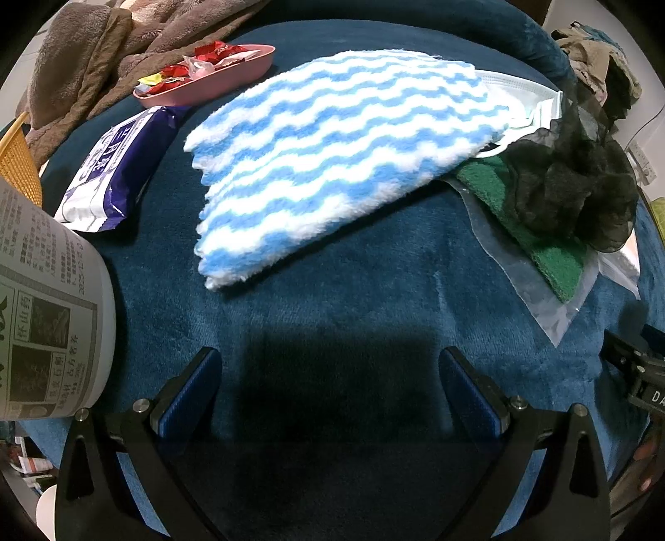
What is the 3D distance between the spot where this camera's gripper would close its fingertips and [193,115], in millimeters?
200

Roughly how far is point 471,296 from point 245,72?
0.23m

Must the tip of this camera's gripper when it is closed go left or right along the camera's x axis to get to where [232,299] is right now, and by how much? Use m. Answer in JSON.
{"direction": "left", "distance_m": 0.039}

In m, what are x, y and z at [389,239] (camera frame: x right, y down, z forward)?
(0.024, -0.016, 0.106)

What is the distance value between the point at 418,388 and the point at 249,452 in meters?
0.07

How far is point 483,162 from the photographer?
0.364 feet

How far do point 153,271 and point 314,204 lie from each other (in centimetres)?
8.3

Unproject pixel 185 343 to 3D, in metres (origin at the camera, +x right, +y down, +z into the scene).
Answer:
(-0.059, 0.027, 0.089)

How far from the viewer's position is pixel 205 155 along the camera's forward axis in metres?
0.10

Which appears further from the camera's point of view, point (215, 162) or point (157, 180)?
point (157, 180)

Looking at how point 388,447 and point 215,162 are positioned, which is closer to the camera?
point 388,447

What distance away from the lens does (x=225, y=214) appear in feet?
0.29

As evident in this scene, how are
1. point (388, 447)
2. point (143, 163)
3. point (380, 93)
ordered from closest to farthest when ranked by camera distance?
1. point (388, 447)
2. point (380, 93)
3. point (143, 163)

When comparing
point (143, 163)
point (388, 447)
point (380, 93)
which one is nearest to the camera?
point (388, 447)

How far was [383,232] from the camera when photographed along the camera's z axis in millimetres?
107

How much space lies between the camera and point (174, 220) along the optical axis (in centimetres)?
11.1

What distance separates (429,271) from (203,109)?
0.20 m

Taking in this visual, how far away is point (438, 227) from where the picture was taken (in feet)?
0.36

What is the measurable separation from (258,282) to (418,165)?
8.1 centimetres

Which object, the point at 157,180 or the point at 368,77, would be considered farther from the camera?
the point at 157,180

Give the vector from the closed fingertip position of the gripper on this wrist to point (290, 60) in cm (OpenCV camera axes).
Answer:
(-4.4, -26.9, 6.9)

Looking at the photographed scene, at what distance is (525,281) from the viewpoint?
9.7 cm

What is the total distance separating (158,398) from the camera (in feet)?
0.20

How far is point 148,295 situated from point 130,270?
22 mm

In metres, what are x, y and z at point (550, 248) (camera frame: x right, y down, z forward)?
(0.117, -0.015, 0.099)

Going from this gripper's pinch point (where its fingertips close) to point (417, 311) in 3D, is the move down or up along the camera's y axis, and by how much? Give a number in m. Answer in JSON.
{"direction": "up", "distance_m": 0.022}

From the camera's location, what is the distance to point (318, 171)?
0.09m
